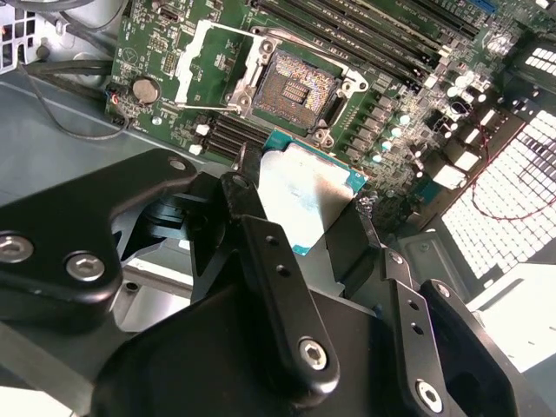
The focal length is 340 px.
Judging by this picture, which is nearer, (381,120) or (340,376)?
(340,376)

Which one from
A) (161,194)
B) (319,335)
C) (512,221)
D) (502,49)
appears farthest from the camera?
(502,49)

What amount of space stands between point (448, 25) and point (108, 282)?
0.287 meters

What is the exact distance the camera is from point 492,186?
269 millimetres

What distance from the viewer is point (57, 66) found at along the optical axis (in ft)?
0.922

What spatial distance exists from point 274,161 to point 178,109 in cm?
19.3

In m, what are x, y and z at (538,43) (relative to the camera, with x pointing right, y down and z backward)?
(0.190, -0.119, -0.248)

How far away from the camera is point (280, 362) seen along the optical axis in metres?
0.060

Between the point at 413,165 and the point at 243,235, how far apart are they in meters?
0.274

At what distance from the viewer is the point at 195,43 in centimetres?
25.7

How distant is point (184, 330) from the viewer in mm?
64

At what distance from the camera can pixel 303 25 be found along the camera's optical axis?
10.00 inches

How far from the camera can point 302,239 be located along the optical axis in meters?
0.154

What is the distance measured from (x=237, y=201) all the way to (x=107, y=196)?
0.119 ft

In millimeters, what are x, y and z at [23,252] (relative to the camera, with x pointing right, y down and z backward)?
(-43, 8, -58)

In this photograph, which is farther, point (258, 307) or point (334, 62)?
point (334, 62)

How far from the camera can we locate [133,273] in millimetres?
199

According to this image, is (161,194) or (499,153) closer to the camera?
(161,194)

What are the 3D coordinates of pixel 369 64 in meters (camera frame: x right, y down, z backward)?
(0.073, -0.112, -0.269)

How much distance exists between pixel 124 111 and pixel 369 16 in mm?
210

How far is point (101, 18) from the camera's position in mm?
270

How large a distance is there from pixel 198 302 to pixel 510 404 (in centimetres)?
7.7

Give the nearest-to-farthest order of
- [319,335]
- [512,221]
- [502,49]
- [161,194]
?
[319,335] < [161,194] < [512,221] < [502,49]
